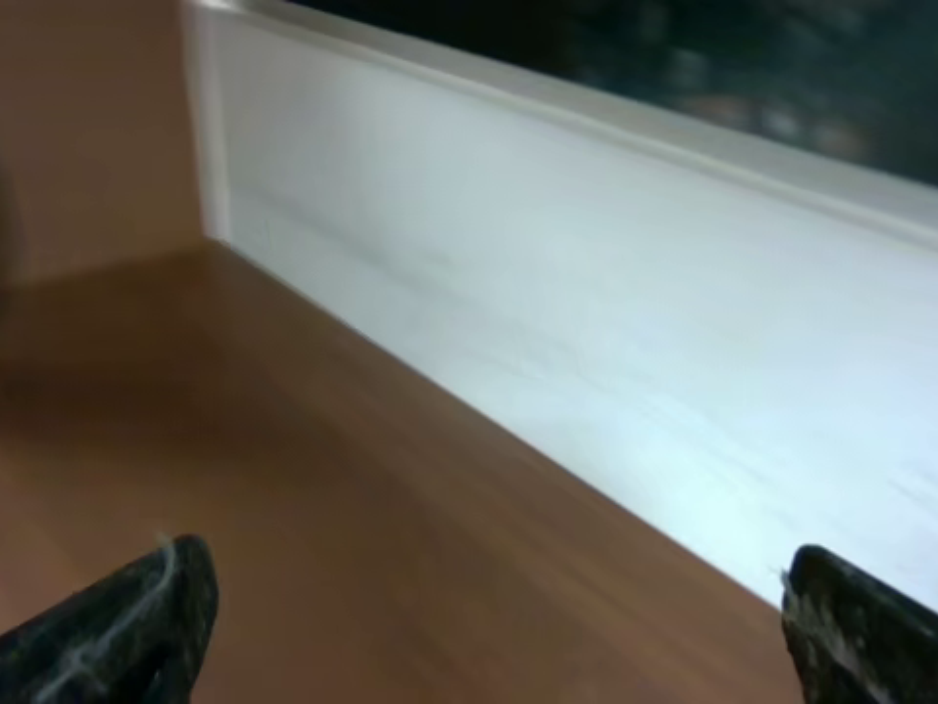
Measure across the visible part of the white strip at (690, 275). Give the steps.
Physical size ~ 38.5 cm
Edge pixels: (623, 503), (732, 133)
Size in pixels = sqrt((732 - 623)**2 + (503 - 133)**2) = 386 px
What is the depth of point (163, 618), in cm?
7.9
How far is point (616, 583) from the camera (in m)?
0.605
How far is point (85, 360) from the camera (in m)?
0.763
